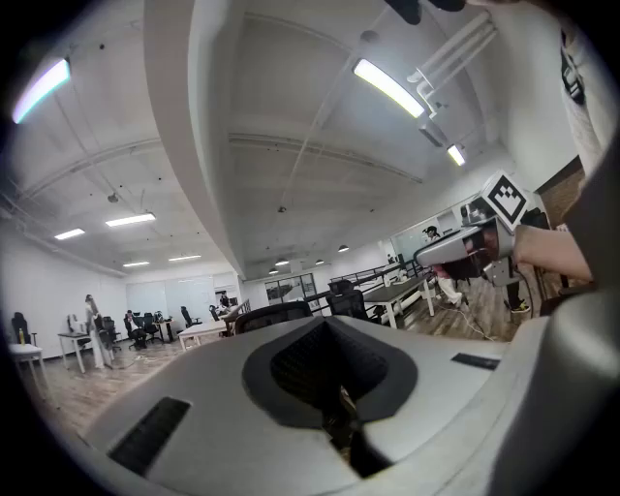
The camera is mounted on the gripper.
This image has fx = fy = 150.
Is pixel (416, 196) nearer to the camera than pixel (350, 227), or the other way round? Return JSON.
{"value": "pixel (416, 196)"}

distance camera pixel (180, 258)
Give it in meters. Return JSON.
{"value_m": 4.1}

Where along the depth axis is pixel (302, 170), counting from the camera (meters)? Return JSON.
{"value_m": 2.9}

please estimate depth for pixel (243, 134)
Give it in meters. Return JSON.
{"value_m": 1.7}

